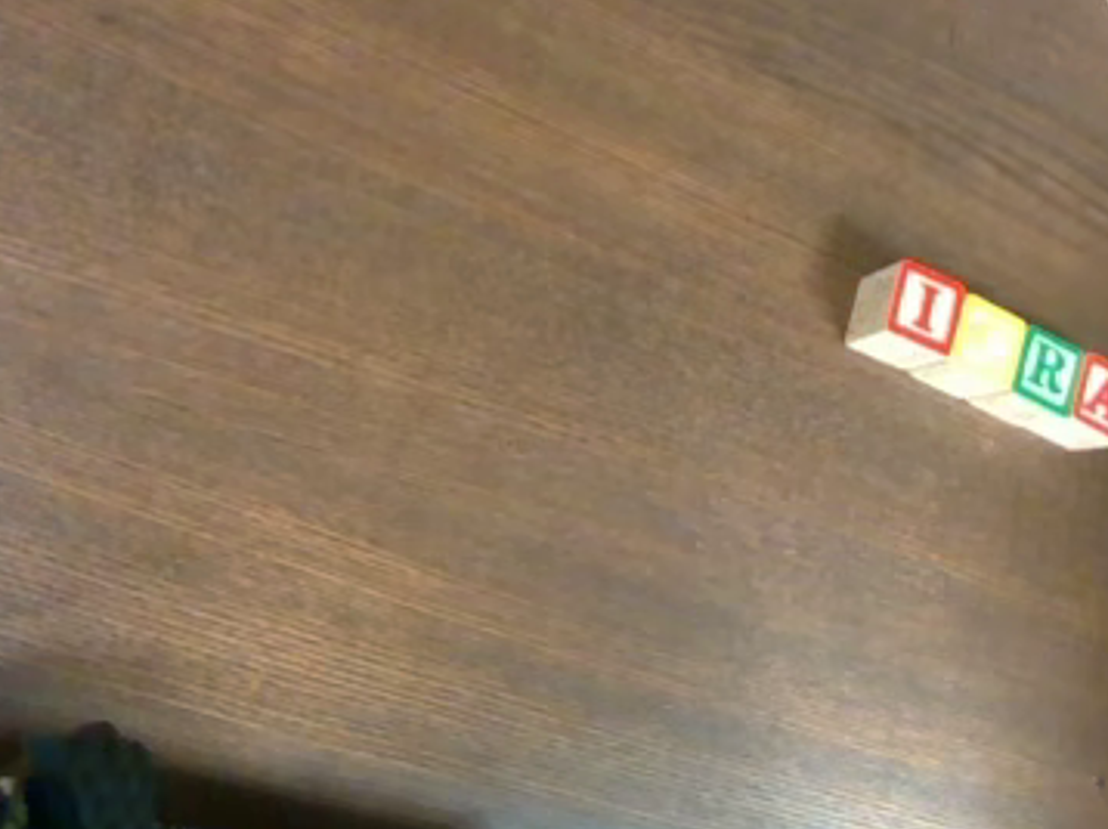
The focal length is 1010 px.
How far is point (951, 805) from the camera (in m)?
0.396
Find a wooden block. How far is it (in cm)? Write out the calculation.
Pixel: (905, 298)
Endpoints: (893, 367), (918, 265)
Apparent size = sqrt((918 - 893)**2 + (367 - 265)**2) = 105 px
Physical size ~ 4.1 cm
Depth = focal length * physical size / apparent size = 1010 * 4.1 / 105 = 39.4 cm
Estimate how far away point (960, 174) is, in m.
0.431
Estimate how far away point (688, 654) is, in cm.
36.5
